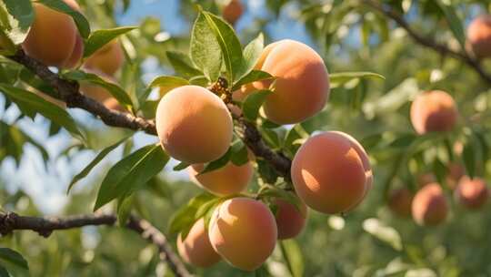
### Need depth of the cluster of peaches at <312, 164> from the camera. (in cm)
75.4 cm

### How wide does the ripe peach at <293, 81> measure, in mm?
66 mm

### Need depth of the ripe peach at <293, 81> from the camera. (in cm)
76.3 cm

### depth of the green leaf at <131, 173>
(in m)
0.789 m

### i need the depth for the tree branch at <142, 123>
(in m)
0.806 m

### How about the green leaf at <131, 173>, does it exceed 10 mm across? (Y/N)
Y

